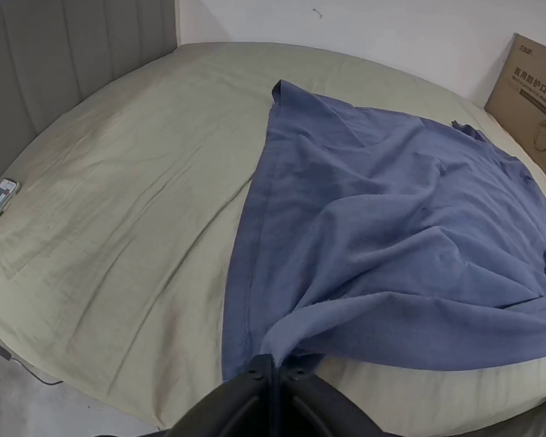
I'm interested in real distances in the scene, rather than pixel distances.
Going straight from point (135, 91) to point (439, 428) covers 0.707 metres.
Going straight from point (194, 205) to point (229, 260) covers 0.072 metres.
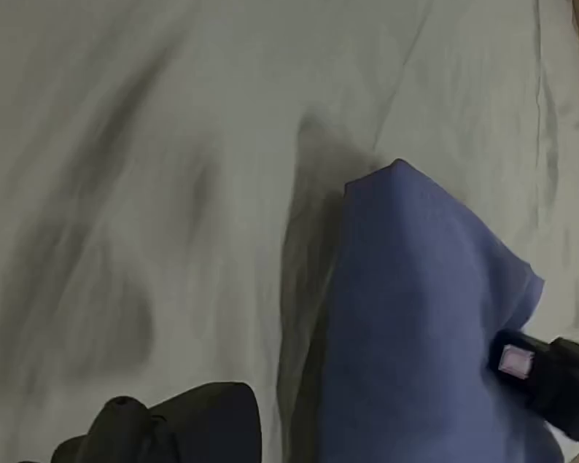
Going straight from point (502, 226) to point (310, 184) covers 0.204 metres.
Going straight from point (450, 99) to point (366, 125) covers 0.107 metres.
